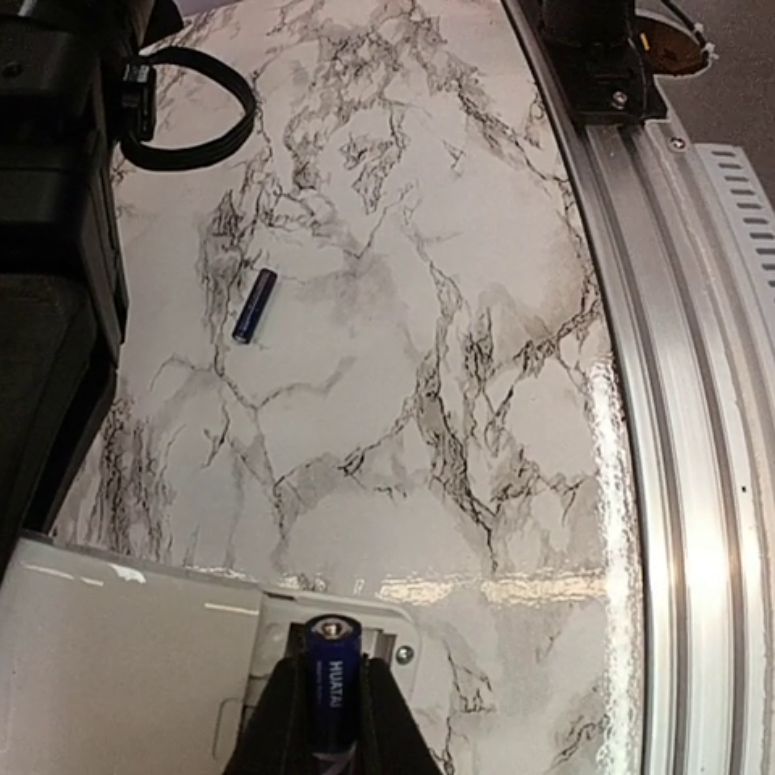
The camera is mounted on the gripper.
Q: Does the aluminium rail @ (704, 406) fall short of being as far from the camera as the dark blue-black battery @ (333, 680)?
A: No
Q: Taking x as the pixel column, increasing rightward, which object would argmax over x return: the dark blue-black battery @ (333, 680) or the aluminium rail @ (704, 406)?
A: The aluminium rail
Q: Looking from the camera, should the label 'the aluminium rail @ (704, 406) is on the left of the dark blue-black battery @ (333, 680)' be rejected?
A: Yes
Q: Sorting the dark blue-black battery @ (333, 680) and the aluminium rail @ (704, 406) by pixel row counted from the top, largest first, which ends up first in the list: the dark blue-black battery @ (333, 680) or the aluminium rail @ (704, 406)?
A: The dark blue-black battery
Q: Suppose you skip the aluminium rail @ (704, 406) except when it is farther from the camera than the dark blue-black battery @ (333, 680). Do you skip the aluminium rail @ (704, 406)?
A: No
